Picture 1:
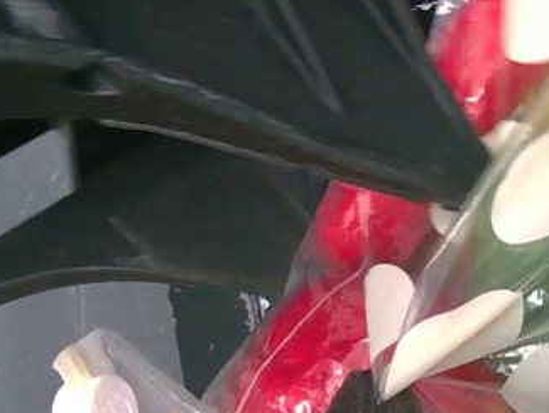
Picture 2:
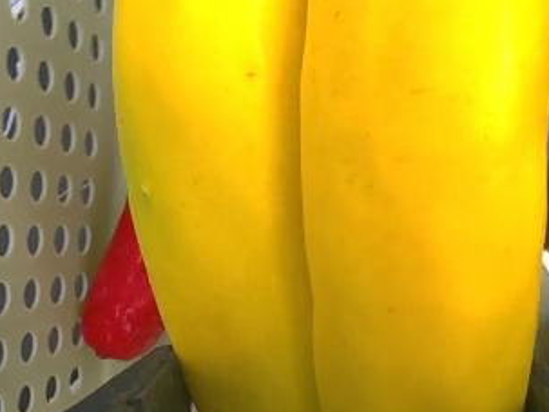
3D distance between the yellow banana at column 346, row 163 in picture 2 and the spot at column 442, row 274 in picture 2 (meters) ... 0.020
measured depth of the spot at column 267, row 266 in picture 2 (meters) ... 0.120
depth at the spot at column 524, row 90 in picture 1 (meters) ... 0.145
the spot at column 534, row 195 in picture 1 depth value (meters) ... 0.127
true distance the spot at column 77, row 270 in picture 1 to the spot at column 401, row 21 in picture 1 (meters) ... 0.125
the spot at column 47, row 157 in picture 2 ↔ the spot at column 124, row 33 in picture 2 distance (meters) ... 0.113
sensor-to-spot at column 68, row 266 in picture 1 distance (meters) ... 0.223
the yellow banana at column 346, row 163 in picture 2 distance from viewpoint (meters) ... 0.106
